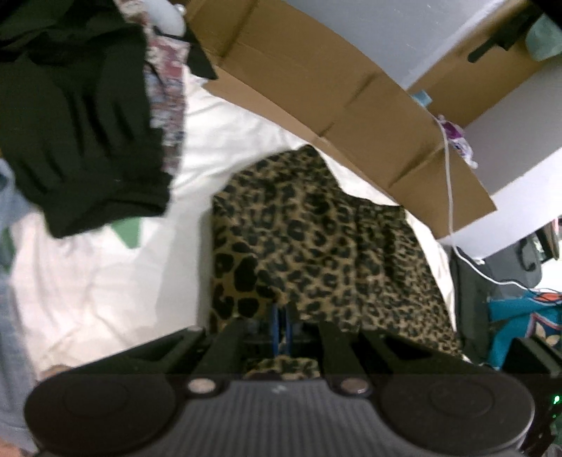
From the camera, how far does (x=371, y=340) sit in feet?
0.258

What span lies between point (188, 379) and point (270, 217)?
0.236 m

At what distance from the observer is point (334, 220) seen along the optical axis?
0.306 metres

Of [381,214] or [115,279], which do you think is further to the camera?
[381,214]

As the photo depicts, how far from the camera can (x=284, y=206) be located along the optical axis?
0.292m

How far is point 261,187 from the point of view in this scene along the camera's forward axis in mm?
294

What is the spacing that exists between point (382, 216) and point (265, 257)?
0.679 feet

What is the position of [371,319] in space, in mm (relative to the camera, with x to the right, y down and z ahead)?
(107, 91, 283)

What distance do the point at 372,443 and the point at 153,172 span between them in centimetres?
25.6

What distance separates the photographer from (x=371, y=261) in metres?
0.316

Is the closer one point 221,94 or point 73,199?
point 73,199

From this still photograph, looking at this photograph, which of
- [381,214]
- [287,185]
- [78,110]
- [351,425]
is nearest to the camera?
[351,425]

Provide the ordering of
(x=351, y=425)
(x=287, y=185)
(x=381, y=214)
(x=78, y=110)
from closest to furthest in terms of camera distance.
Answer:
(x=351, y=425) → (x=78, y=110) → (x=287, y=185) → (x=381, y=214)

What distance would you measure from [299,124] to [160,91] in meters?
0.297

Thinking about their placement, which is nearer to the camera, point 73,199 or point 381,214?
point 73,199

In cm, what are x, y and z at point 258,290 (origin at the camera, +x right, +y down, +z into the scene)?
(-1.7, 4.0, 21.0)

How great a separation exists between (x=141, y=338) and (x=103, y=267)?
0.071m

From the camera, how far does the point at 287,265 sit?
270 millimetres

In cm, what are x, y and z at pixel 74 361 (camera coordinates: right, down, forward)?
(-16.4, 9.6, 14.4)

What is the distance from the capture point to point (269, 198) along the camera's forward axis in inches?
11.51

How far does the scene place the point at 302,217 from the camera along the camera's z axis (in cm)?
29.5

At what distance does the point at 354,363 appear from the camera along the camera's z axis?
0.068m

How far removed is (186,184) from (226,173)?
5.3cm
